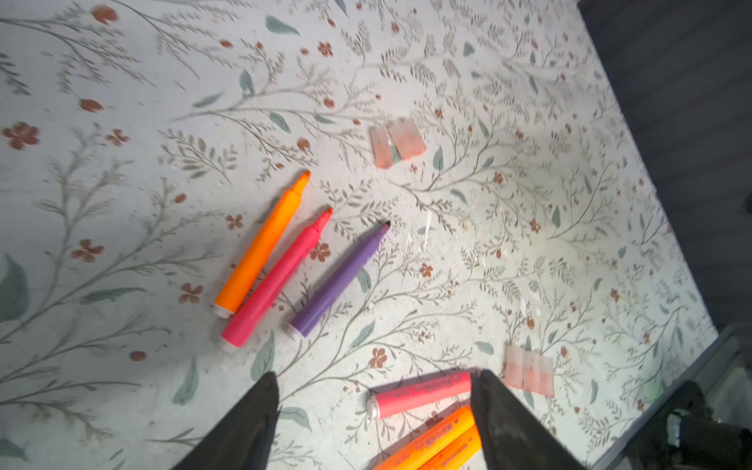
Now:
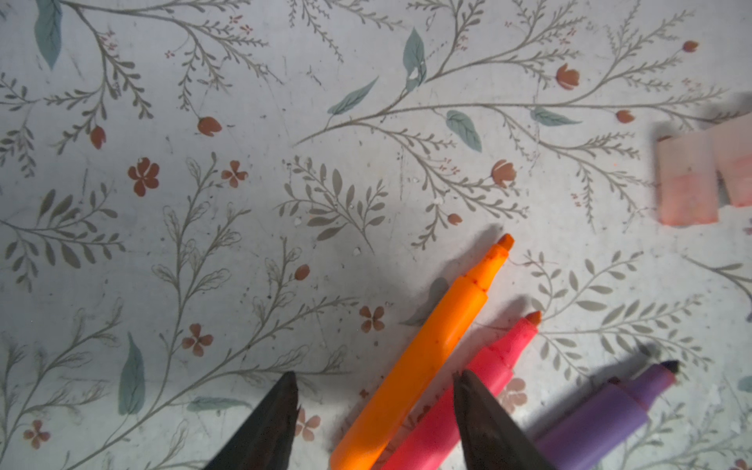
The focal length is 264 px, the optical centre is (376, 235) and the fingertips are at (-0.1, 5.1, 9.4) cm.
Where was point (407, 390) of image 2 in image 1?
[261, 256]
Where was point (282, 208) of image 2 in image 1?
[161, 159]
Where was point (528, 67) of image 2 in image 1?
[310, 96]
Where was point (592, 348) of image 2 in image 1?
[357, 224]
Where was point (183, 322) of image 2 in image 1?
[72, 240]
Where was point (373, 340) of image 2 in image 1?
[237, 234]
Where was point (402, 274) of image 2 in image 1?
[252, 195]
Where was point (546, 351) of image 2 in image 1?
[336, 228]
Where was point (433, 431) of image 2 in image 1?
[278, 272]
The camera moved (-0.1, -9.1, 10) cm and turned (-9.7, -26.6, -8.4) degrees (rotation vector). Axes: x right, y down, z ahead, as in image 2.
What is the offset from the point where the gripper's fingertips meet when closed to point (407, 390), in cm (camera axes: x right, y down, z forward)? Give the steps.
In image 1: (261, 256)
Lens distortion: small
With the camera's turn undone = (261, 256) rotated by (9.7, 26.6, 8.4) degrees = (391, 204)
Disparity in y = 204 - 390 = -186 px
Pixels from centre = 204 - 235 = -31 px
Depth = (focal length × move down - pixels from centre × move ahead) / disparity = (264 × (-9.1) - (-31) × 10) / (-186) = (-2402.4 - (-310)) / (-186) = -2092.4 / (-186) = 11.2 cm
Right of the camera ≈ 1.3 cm
Down from the camera ≈ 6.2 cm
From the fingertips = (right, down, depth) - fingertips = (1.3, 6.2, 11.2) - (-0.1, 5.1, 9.4) = (1.4, 1.1, 1.8) cm
Would closing now pinch that exact spot? maybe
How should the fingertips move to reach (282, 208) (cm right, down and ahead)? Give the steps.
In image 1: (161, 159)
Lens distortion: small
With the camera's turn undone = (161, 159) rotated by (9.7, 26.6, 8.4) degrees = (323, 110)
Disparity in y = 110 - 208 = -98 px
Pixels from centre = 110 - 235 = -125 px
Depth = (focal length × move down - pixels from centre × move ahead) / disparity = (264 × (-9.1) - (-125) × 10) / (-98) = (-2402.4 - (-1250)) / (-98) = -1152.4 / (-98) = 11.8 cm
Right of the camera = (x - centre x) × depth / focal length = (282 - 376) × 11.8 / 264 = -4.2 cm
Down from the camera = (y - centre y) × depth / focal length = (208 - 235) × 11.8 / 264 = -1.2 cm
From the fingertips = (right, down, depth) - fingertips = (-4.2, -1.2, 11.8) - (-0.1, 5.1, 9.4) = (-4.1, -6.3, 2.4) cm
Would closing now pinch that exact spot? no
